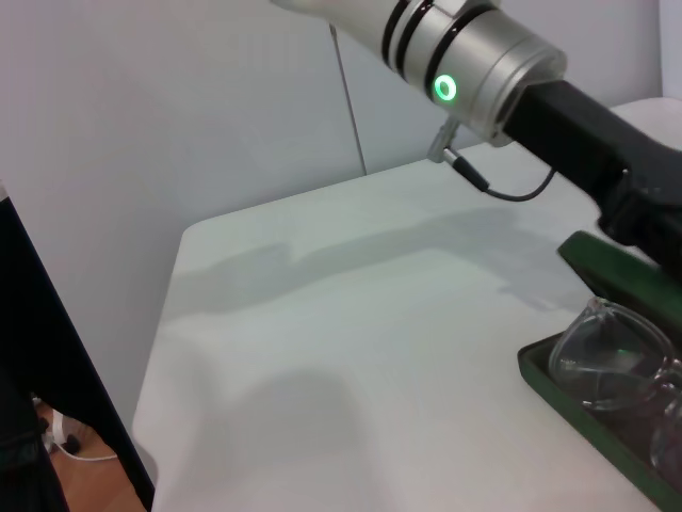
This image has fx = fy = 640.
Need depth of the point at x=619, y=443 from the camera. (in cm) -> 31.2
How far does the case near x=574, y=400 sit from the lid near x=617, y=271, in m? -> 0.072
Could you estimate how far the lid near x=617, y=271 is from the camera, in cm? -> 34.0
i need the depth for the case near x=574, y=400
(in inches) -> 13.5
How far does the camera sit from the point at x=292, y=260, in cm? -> 61.1
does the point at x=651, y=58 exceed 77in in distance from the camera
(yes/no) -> No.
